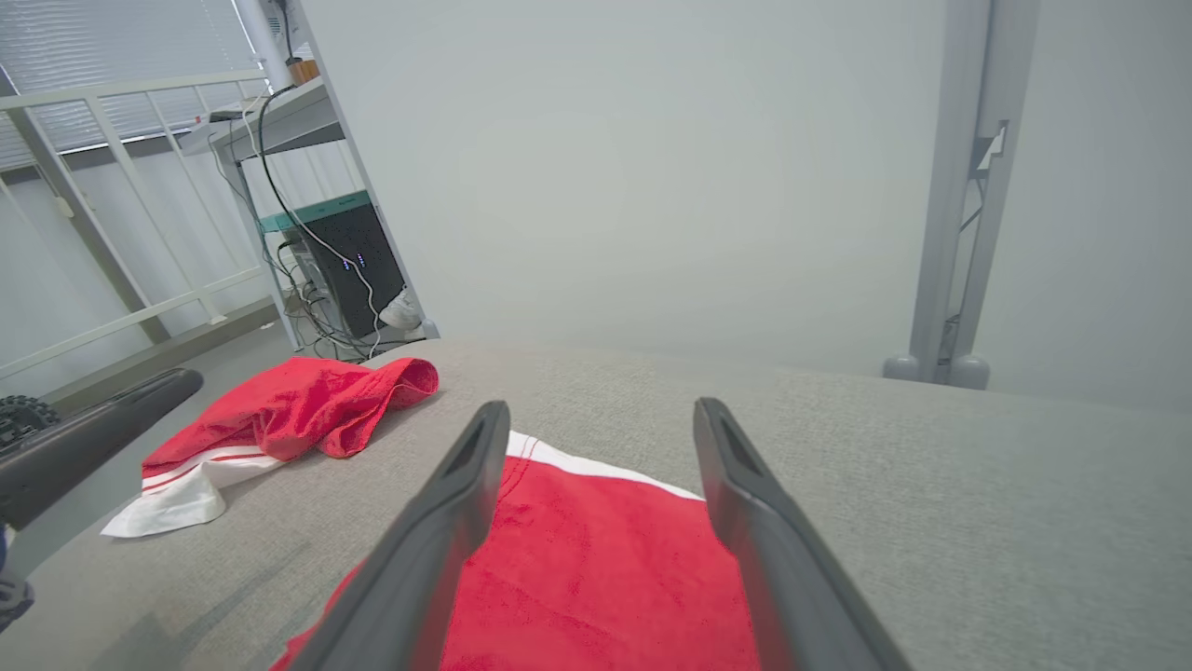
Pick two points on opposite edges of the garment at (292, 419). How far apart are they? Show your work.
Real size ≈ 25.0 cm
Edge pixels: (142, 489), (422, 360)
Size in pixels = √((422 - 142)² + (489 - 360)²) = 308 px
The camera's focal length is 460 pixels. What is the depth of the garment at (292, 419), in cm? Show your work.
Distance from the camera = focal length · real size / size in pixels = 460 · 25.0 / 308 = 37.3 cm
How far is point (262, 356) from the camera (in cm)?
199.7
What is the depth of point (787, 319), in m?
0.64
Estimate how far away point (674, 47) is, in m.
0.54
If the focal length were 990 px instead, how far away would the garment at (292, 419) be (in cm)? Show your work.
Distance from the camera = focal length · real size / size in pixels = 990 · 25.0 / 308 = 80.4 cm
